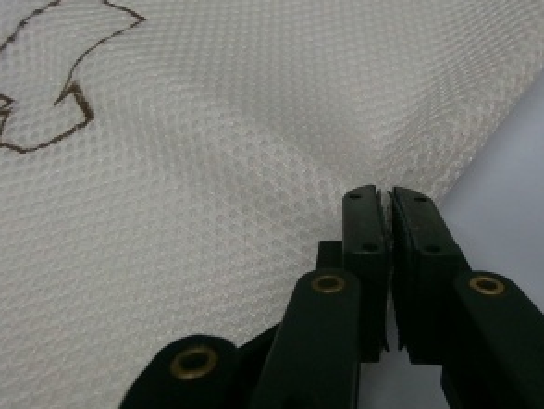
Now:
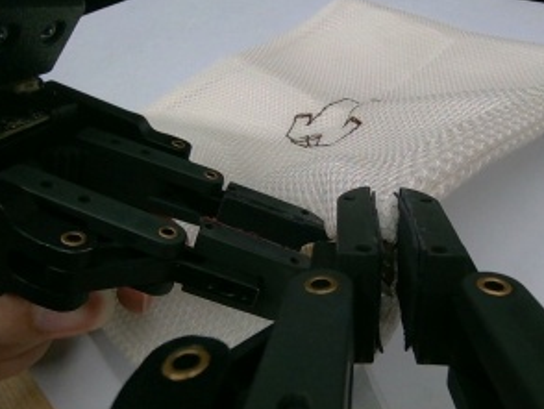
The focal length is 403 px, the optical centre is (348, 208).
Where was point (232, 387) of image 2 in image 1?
on the gripper
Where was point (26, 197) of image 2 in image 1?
moved
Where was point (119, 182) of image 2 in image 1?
out of view
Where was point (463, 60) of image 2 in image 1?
out of view
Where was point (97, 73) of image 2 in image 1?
out of view
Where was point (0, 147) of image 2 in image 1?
moved
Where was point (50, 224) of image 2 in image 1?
moved
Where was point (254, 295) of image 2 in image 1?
moved
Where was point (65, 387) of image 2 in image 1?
out of view
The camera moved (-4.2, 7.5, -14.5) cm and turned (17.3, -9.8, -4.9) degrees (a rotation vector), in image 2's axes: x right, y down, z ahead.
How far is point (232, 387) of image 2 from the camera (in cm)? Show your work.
In image 1: it moves with the camera, so can't triangulate
Depth: about 5.7 cm
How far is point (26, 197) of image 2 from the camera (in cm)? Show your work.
In image 1: it moved, so can't triangulate
Depth: about 10.7 cm
